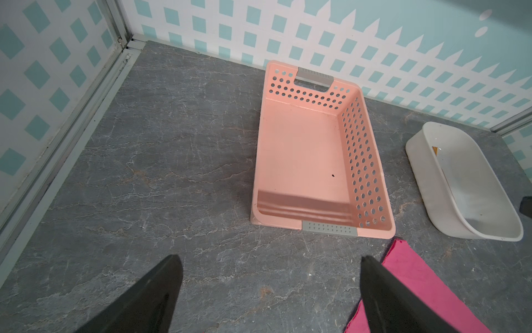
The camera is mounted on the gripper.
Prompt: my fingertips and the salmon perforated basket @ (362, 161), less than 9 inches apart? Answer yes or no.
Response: no

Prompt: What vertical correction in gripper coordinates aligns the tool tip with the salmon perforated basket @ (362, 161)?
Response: down: 2.8 inches

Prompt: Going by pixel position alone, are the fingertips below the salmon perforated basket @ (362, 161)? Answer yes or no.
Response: yes

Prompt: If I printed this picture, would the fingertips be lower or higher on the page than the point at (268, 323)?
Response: higher

